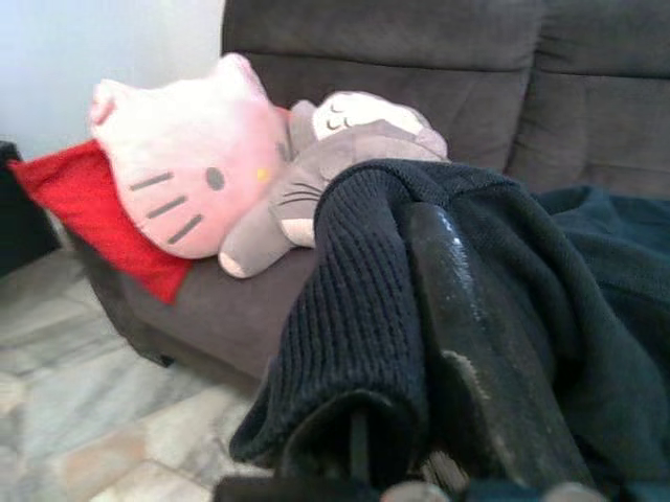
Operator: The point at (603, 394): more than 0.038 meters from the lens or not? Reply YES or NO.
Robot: YES
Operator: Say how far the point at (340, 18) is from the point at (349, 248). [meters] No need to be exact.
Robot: 1.08 meters
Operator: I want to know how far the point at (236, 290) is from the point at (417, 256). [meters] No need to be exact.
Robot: 0.71 meters
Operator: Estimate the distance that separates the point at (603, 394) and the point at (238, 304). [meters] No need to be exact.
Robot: 0.70 meters
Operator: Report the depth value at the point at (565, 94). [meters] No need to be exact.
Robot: 0.88 meters
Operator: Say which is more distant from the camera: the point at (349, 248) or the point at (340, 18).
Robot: The point at (340, 18)
